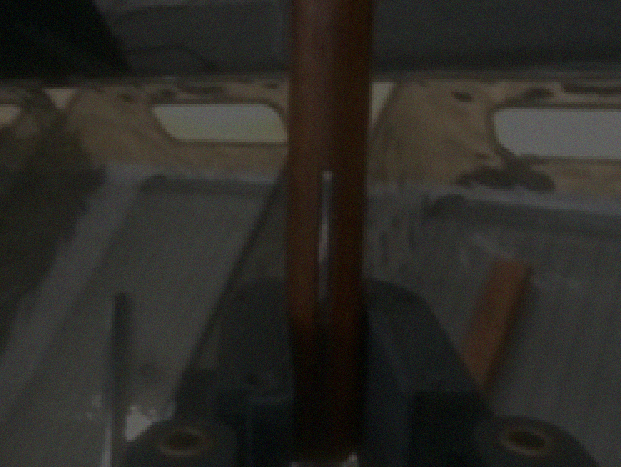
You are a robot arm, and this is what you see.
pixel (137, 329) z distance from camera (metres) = 0.348
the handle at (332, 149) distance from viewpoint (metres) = 0.086
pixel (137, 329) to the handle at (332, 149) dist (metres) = 0.286
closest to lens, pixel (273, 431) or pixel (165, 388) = pixel (273, 431)
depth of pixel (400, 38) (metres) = 1.588
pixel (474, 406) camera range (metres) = 0.074
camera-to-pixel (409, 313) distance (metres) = 0.092
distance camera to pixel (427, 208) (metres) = 0.338
